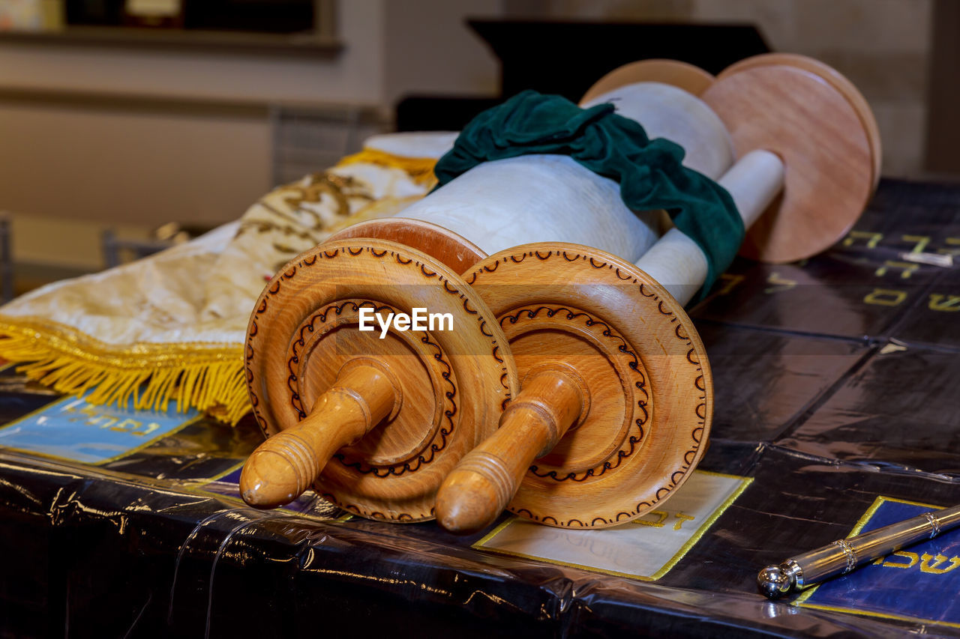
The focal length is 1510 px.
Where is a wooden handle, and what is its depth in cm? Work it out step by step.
Pixel: (511, 449)
Opposite edges: (445, 528), (574, 372)
Apparent size = √((574 - 445)² + (528 - 372)²) = 202 px
Real size ≈ 13.9 cm
Depth = focal length × real size / apparent size = 1510 × 13.9 / 202 = 103.9 cm
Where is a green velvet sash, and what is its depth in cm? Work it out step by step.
Pixel: (610, 160)
Opposite edges: (480, 114), (742, 221)
Apparent size = √((742 - 480)² + (221 - 114)²) = 283 px
Real size ≈ 27.4 cm
Depth = focal length × real size / apparent size = 1510 × 27.4 / 283 = 146.2 cm
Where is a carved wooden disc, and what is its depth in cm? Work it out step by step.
Pixel: (412, 358)
Opposite edges: (298, 256), (452, 467)
Apparent size = √((452 - 298)² + (467 - 256)²) = 261 px
Real size ≈ 19.4 cm
Depth = focal length × real size / apparent size = 1510 × 19.4 / 261 = 112.2 cm
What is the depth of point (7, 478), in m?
1.23
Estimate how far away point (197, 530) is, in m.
1.14
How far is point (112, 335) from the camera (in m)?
1.52
